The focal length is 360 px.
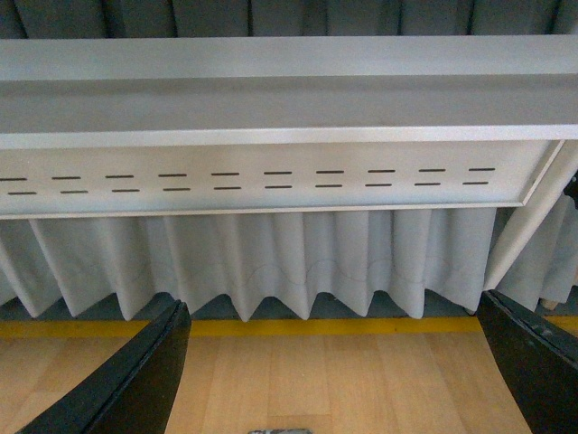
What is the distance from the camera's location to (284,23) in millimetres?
528

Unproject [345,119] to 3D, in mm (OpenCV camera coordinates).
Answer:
(74, -133, 472)

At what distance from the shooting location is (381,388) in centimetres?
71.3

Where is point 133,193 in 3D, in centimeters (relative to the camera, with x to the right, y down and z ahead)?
(-27.6, -4.8, 63.3)

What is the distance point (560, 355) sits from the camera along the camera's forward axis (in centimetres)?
7.2

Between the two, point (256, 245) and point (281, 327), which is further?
point (281, 327)

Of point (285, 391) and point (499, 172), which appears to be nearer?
point (499, 172)

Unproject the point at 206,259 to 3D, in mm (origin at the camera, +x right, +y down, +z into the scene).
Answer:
(-179, 81, 776)

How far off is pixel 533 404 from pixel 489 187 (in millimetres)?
635

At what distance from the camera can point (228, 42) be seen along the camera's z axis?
0.482 meters

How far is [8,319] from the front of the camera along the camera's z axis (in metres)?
0.891

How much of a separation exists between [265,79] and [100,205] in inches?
15.06

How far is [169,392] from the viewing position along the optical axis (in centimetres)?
8.8

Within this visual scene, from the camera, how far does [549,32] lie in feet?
1.768

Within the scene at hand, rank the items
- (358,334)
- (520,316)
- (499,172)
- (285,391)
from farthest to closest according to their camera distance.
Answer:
(358,334), (285,391), (499,172), (520,316)

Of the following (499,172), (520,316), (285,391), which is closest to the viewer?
(520,316)

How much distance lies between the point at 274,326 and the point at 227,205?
14.03 inches

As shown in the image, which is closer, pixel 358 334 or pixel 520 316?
pixel 520 316

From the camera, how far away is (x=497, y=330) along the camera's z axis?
0.091 metres

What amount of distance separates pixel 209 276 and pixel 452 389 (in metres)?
0.551

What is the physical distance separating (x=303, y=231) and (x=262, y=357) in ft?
0.984

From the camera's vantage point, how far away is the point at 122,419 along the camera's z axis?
6.9cm

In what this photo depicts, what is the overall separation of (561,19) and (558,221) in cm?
35.8
